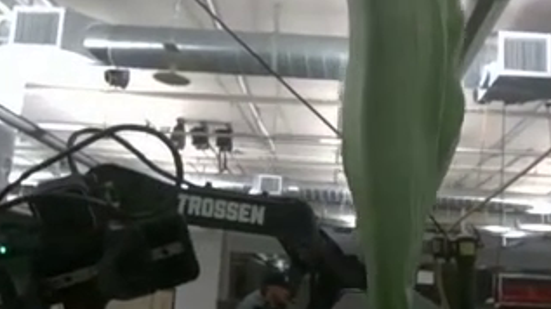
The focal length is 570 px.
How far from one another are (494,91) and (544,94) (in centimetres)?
35.8

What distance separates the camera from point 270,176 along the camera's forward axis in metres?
5.54

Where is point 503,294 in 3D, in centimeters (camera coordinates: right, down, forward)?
(207.8, 127.0, 487.2)

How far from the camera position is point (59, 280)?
0.47 metres

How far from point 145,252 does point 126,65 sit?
357.0 cm

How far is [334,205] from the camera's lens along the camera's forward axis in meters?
5.40

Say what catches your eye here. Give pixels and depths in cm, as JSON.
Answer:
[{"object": "stem", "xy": [381, 160], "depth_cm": 8.8}]

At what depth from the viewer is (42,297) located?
0.46 meters

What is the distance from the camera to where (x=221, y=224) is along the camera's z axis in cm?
58.1

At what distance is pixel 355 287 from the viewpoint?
22.74 inches

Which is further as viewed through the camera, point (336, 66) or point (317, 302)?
point (336, 66)

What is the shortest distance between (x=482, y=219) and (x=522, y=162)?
0.65 m

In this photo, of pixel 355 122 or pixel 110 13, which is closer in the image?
pixel 355 122

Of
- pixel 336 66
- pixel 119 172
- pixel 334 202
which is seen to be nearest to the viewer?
pixel 119 172

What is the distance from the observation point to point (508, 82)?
3.60 metres

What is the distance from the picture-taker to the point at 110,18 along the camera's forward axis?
166.96 inches

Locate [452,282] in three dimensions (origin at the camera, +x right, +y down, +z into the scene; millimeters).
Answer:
(473, 340, 1441)

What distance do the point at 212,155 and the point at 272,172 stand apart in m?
0.60
